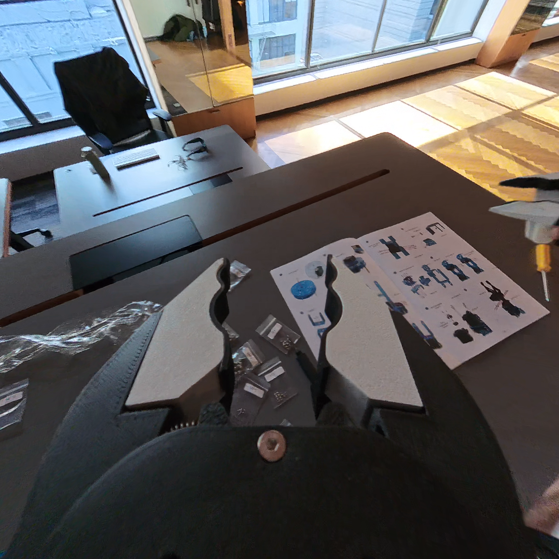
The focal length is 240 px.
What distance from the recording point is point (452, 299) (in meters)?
0.433

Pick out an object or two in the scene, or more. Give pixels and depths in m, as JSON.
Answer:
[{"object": "dark table", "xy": [430, 188], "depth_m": 0.609}]

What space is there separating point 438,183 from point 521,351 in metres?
0.440

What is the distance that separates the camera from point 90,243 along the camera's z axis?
1.677ft

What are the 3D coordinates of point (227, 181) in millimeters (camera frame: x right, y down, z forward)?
(-317, -608, 1471)

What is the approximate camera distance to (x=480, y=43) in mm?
4204

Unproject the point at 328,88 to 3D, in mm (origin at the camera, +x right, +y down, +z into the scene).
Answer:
(710, -2740, 3410)

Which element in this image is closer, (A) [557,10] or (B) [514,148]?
(B) [514,148]

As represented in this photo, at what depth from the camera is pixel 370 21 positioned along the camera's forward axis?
336.3 centimetres

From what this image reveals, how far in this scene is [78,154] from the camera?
8.240 feet

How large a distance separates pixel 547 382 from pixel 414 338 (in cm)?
47.2

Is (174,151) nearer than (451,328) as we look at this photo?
No

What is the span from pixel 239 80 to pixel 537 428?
10.571 feet

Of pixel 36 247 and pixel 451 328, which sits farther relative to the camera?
pixel 36 247

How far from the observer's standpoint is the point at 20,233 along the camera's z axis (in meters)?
1.938

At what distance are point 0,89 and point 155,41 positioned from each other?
1.539 m

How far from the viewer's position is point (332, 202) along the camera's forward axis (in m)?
0.582

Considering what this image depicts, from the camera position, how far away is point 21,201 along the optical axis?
235.0 centimetres
